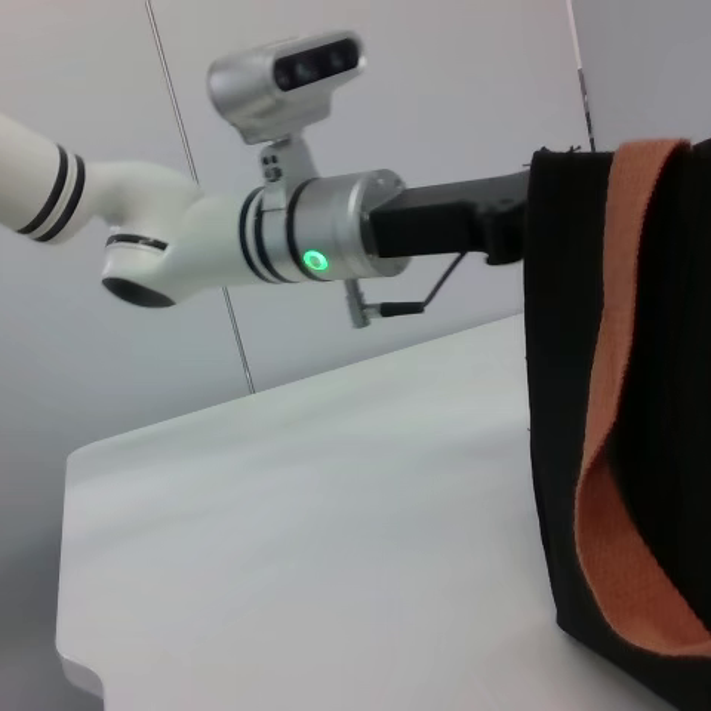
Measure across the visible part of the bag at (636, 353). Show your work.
True span: about 21.6 cm
Edge pixels: (636, 144), (636, 677)
Span in pixels = 677 - 144 = 533 px
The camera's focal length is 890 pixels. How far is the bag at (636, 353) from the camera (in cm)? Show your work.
Distance = focal length * true span / span in pixels = 890 * 21.6 / 533 = 36.1 cm
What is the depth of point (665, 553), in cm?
33.9
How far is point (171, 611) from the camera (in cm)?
52.6
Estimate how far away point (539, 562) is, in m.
0.480
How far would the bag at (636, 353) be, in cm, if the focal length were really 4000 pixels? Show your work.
Distance = focal length * true span / span in pixels = 4000 * 21.6 / 533 = 162.1 cm
